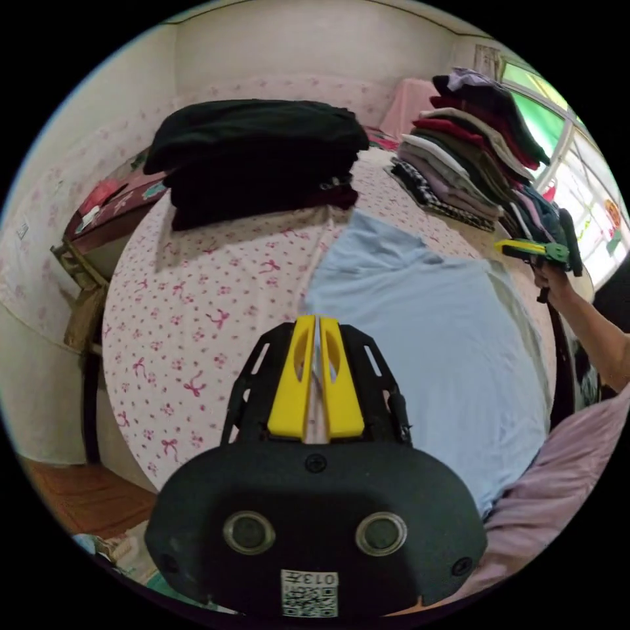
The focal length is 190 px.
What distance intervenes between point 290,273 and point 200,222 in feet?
0.646

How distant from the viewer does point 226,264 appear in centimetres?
23.4

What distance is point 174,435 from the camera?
0.141m

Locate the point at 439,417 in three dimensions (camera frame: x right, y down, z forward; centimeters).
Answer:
(14.6, 11.5, 17.2)

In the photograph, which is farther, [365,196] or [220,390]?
[365,196]

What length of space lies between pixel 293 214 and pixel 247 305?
188 millimetres

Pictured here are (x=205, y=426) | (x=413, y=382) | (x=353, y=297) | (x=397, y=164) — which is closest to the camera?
(x=205, y=426)

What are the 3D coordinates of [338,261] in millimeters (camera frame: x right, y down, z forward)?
(31, -83, 251)

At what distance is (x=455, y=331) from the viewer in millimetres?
224

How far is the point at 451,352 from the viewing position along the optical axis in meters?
0.209

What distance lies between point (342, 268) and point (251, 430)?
8.87 inches

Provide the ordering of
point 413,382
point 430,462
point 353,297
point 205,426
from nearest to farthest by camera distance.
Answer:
point 430,462 < point 205,426 < point 413,382 < point 353,297

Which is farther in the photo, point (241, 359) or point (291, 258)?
point (291, 258)

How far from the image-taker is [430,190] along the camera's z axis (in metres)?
0.341

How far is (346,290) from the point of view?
0.234 metres

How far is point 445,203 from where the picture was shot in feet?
1.101

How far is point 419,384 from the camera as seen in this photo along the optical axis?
18.8 centimetres

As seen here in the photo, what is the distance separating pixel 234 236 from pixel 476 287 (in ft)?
1.442

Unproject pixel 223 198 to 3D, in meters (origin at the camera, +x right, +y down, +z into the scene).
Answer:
(-0.147, -0.192, 0.233)

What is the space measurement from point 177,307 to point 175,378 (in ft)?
0.304

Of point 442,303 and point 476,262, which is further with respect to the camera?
point 476,262

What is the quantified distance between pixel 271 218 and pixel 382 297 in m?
0.221

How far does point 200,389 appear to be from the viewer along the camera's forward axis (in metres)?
0.167
